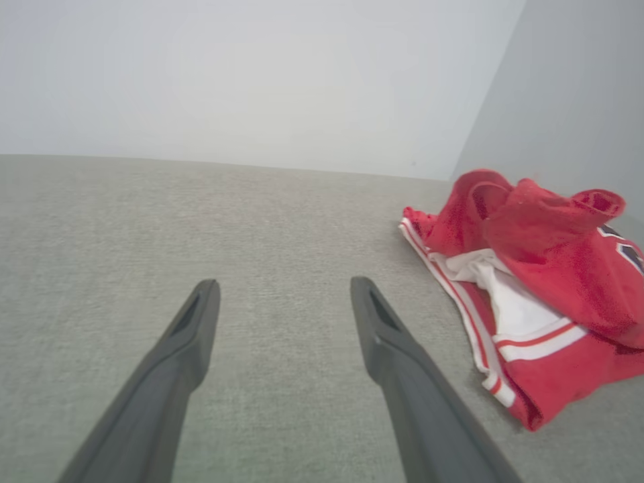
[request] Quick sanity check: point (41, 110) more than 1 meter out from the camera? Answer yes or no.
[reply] No
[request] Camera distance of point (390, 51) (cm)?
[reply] About 57.6 centimeters
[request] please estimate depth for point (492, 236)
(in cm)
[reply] About 22.9 centimeters
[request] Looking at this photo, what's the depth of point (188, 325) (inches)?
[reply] About 3.1 inches
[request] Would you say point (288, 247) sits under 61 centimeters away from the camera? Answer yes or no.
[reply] Yes
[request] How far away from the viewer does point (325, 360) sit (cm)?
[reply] About 20.1 centimeters
